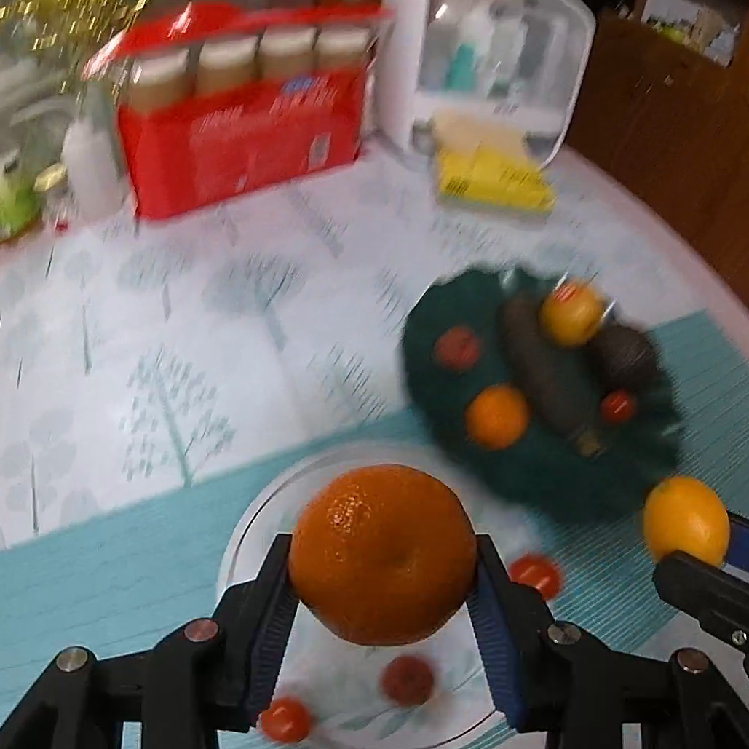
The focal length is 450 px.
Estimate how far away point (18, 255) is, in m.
0.391
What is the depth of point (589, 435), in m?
0.301
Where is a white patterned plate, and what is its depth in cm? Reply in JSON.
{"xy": [327, 672], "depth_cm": 22.7}
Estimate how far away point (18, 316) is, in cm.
34.0
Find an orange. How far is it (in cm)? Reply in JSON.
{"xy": [384, 547], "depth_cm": 9.3}
